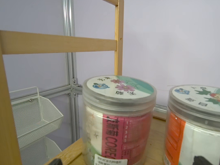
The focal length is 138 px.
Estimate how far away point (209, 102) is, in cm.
12.7
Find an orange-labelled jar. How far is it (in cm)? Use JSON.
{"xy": [210, 136], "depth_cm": 11.4}
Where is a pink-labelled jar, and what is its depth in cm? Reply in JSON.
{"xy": [118, 128], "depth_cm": 12.9}
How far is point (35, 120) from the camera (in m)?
0.524
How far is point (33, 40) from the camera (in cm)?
14.5
